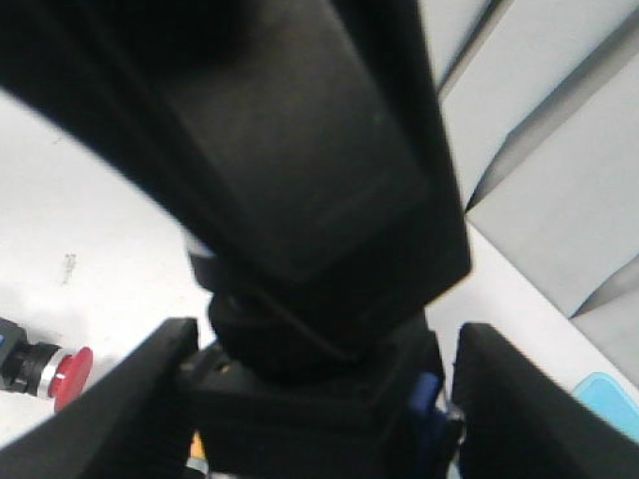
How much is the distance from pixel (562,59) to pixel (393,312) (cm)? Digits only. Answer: 39.8
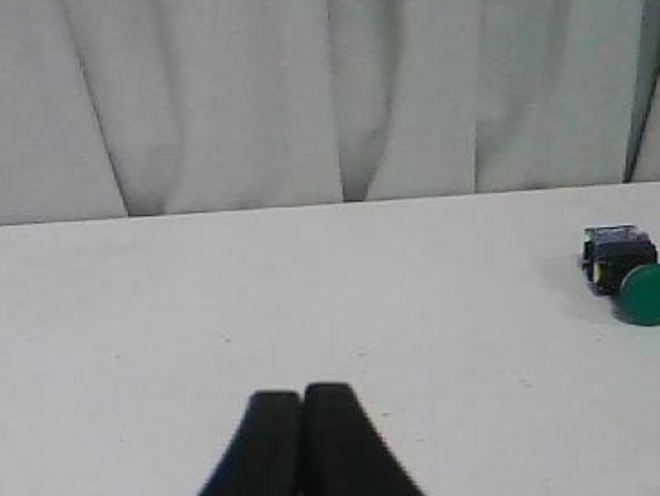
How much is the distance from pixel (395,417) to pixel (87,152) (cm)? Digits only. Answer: 32.9
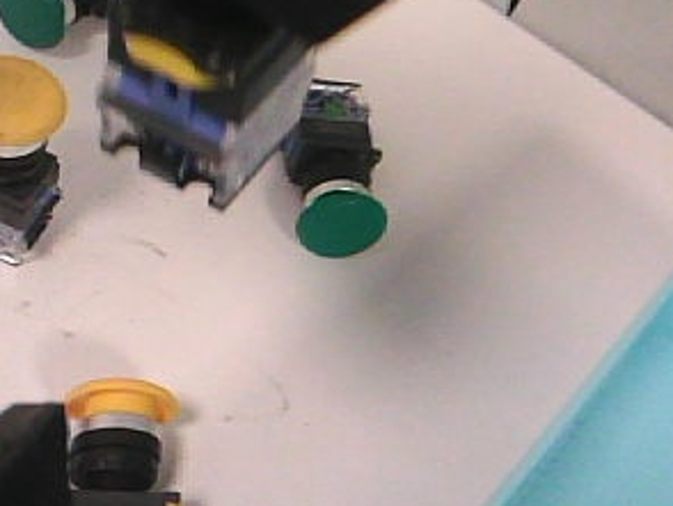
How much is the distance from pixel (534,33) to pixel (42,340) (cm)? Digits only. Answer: 31.6
